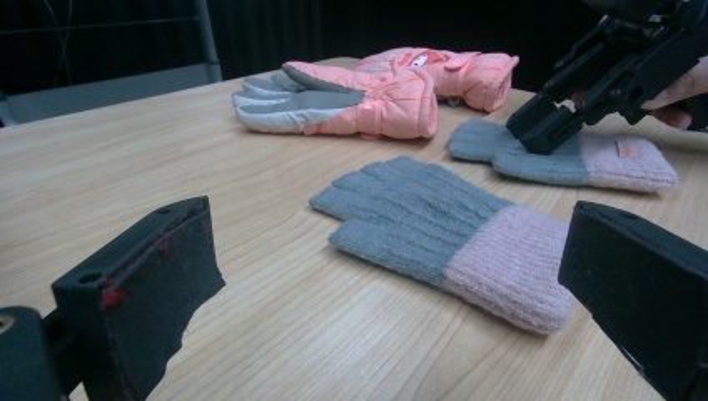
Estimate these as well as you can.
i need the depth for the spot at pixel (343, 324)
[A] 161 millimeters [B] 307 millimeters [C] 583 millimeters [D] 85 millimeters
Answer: [A]
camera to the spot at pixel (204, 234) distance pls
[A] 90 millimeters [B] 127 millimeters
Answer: [A]
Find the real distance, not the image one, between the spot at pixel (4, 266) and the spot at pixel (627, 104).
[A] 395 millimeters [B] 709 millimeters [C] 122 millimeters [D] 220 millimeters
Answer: [A]
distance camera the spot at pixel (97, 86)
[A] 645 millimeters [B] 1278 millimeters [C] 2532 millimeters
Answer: [B]
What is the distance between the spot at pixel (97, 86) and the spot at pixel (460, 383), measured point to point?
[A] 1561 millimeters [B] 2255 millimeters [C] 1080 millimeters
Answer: [A]
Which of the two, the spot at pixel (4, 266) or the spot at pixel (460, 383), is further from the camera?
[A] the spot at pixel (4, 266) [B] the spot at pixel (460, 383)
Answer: [A]
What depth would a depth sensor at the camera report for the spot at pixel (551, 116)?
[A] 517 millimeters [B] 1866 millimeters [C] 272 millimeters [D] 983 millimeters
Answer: [C]
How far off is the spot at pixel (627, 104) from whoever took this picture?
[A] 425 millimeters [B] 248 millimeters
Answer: [B]
